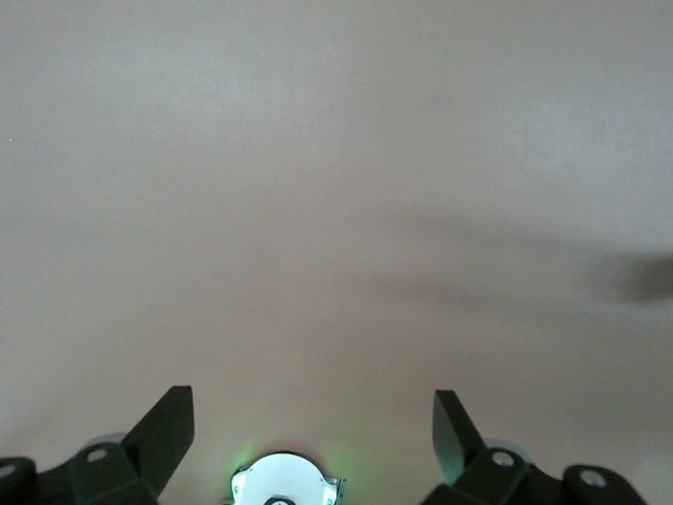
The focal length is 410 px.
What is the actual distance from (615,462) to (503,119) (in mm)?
645

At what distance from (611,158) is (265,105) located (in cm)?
50.4

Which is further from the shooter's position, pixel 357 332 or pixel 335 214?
pixel 357 332

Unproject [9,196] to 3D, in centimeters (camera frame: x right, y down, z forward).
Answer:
(-48.9, -9.0, 59.9)

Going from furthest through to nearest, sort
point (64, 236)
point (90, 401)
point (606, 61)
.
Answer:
point (90, 401)
point (64, 236)
point (606, 61)

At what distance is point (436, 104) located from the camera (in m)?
0.567

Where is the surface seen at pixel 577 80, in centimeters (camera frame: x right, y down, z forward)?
(33.0, -24.4, 55.9)

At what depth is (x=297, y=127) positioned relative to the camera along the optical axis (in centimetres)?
57.5

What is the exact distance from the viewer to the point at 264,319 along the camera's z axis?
0.653m

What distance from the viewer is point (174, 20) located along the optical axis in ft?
1.764

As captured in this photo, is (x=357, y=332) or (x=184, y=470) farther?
(x=184, y=470)

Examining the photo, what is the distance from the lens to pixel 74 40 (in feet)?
1.785

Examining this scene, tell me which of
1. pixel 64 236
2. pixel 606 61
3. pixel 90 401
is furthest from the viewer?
pixel 90 401

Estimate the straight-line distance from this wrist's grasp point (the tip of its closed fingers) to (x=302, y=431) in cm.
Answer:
60.1

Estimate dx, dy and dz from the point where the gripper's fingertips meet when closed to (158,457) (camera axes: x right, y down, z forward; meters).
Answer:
(-0.045, -0.002, -0.042)

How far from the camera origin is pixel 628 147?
0.583 m

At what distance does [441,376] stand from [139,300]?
507 mm

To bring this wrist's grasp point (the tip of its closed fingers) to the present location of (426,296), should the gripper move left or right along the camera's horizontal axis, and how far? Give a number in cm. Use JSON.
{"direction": "right", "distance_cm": 14.7}

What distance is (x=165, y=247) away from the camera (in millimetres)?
621

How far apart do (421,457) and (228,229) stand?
520 millimetres

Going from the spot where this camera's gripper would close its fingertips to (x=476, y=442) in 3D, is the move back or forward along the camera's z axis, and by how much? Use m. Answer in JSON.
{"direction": "back", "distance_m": 0.048}

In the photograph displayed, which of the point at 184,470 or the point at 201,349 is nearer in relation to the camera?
the point at 201,349

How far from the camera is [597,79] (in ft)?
1.833

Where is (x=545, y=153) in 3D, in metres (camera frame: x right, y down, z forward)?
(0.297, -0.150, 0.585)

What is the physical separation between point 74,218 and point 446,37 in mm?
596

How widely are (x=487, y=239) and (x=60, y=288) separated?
0.671 metres

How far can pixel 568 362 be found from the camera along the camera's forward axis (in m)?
0.676
